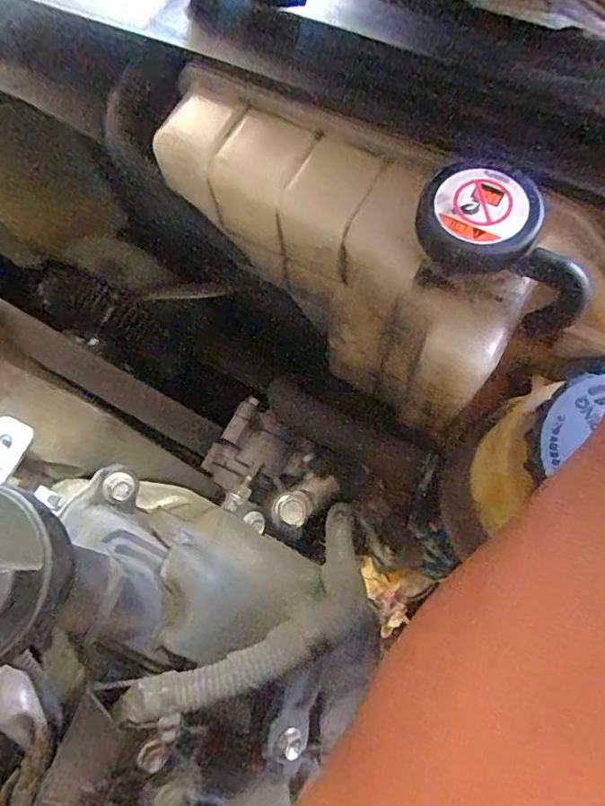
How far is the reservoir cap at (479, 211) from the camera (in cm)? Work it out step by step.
Edges: (415, 218), (544, 218)
Actual size ≈ 5.3 cm
Size in the image = 544 - 415 = 129 px
Focal length ≈ 530 px
Distance = focal length * actual size / size in the image = 530 * 5.3 / 129 = 21.8 cm
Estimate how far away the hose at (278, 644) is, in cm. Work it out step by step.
Edges: (119, 723), (352, 516)
Actual size ≈ 14.1 cm
Size in the image = sqrt((352 - 119)^2 + (723 - 516)^2) = 312 px
Distance = focal length * actual size / size in the image = 530 * 14.1 / 312 = 24.0 cm
